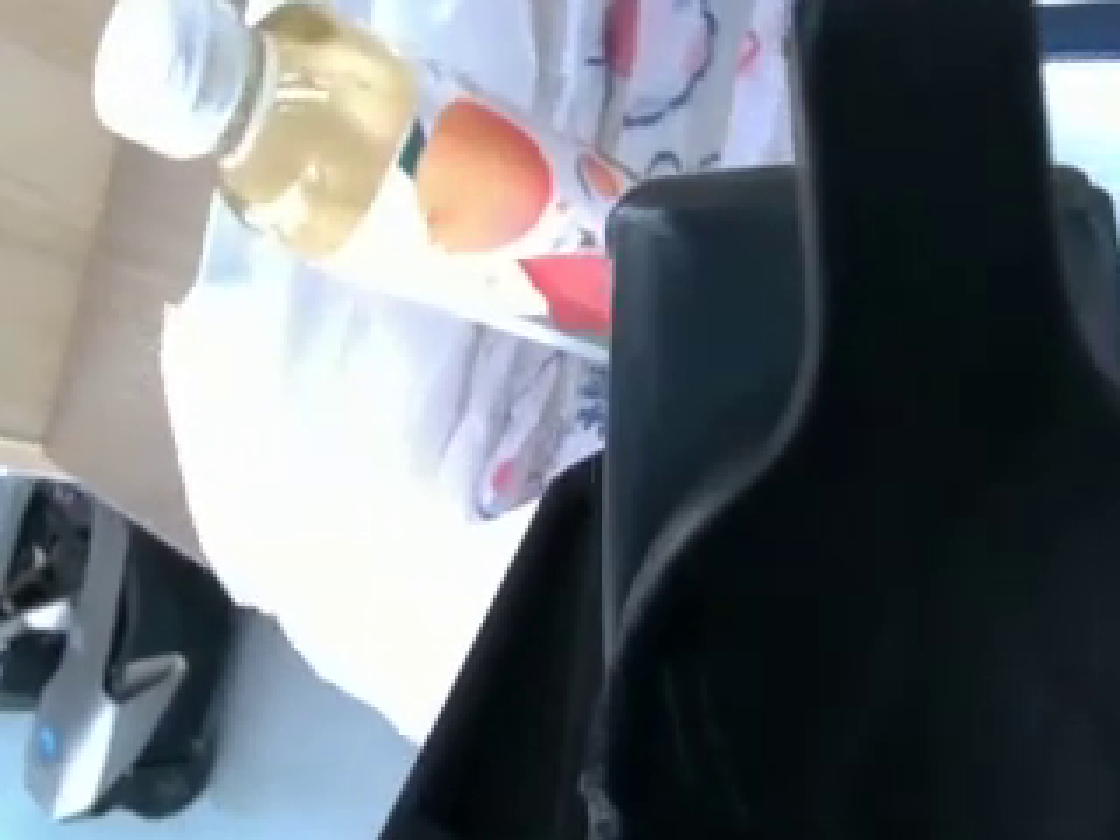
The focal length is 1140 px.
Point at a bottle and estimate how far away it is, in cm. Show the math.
Position in the image: (414, 187)
Edge pixels: (311, 262), (417, 60)
Apparent span = sqrt((417 - 311)^2 + (262 - 60)^2) = 228 px
Real span: about 6.0 cm
Depth = focal length * real span / apparent span = 1140 * 6.0 / 228 = 30.0 cm
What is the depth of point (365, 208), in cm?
29.9
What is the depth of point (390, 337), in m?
0.45
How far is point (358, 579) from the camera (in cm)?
34.6
